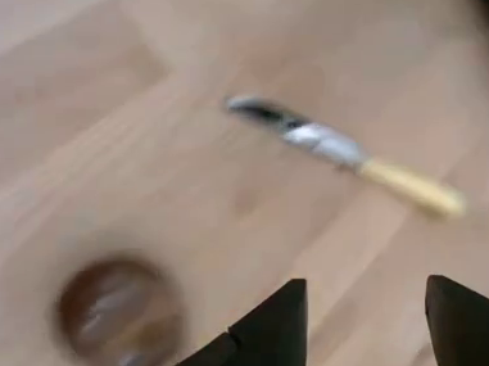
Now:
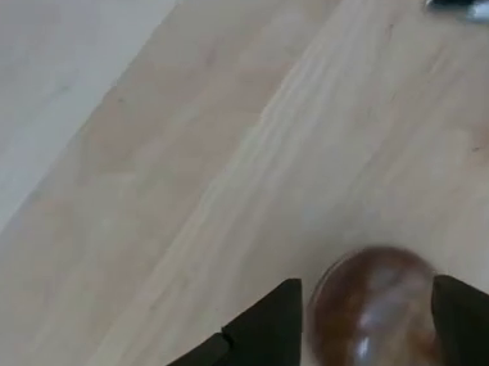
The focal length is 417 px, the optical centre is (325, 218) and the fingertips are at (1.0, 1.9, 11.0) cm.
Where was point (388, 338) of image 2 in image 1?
[115, 323]
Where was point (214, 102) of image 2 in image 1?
[35, 121]
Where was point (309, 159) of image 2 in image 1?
[103, 182]
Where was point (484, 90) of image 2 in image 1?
[250, 170]
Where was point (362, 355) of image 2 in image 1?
[87, 329]
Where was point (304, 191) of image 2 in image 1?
[92, 204]
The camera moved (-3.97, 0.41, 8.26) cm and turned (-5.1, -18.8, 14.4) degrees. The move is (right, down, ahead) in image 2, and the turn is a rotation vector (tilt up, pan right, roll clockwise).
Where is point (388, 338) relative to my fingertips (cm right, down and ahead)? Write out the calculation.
Same point in image 1: (115, 323)
Lens distortion: small
Corrected for the turn = (115, 323) rotated by (5.1, 18.8, -14.4) degrees = (292, 304)
Shift in x = 292 − 388 = -96 px
Pixels from centre = 292 − 325 = -33 px
Depth = (focal length × move right − pixels from centre × move ahead) ÷ shift = (417 × (-3.97) − (-33) × 8.26) ÷ (-96) = (-1655.49 − (-272.58)) ÷ (-96) = -1382.91 ÷ (-96) = 14.4 cm
Right of the camera = (x − centre x) × depth ÷ focal length = (388 − 325) × 14.4 ÷ 417 = 2.2 cm
Down from the camera = (y − centre y) × depth ÷ focal length = (338 − 218) × 14.4 ÷ 417 = 4.1 cm
From the fingertips = (right, down, depth) − fingertips = (2.2, 4.1, 14.4) − (1.0, 1.9, 11.0) = (1.2, 2.2, 3.4) cm
Between the fingers? no
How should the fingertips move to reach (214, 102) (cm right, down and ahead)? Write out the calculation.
Same point in image 1: (35, 121)
Lens distortion: small
Corrected for the turn = (35, 121) rotated by (5.1, 18.8, -14.4) degrees = (185, 149)
Shift in y = 149 − 102 = 47 px
Pixels from centre = 149 − 218 = -69 px
Depth = (focal length × move down − pixels from centre × move ahead) ÷ shift = (417 × 0.41 − (-69) × 8.26) ÷ 47 = (170.97 − (-569.94)) ÷ 47 = 740.91 ÷ 47 = 15.8 cm
Right of the camera = (x − centre x) × depth ÷ focal length = (214 − 325) × 15.8 ÷ 417 = -4.2 cm
Down from the camera = (y − centre y) × depth ÷ focal length = (102 − 218) × 15.8 ÷ 417 = -4.4 cm
From the fingertips = (right, down, depth) − fingertips = (-4.2, -4.4, 15.8) − (1.0, 1.9, 11.0) = (-5.2, -6.3, 4.8) cm
Between the fingers? no
